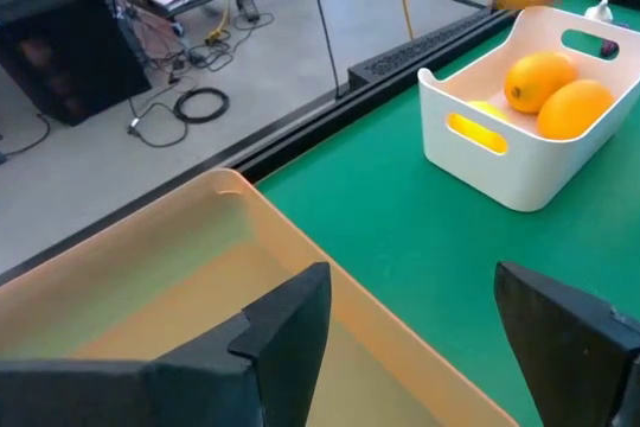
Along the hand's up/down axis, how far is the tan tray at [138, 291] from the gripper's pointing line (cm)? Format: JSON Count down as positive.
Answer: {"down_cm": 8.4}
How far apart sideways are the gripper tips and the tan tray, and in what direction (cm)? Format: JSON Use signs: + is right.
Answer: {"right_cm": -17.7}
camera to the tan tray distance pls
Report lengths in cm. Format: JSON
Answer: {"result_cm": 26.5}
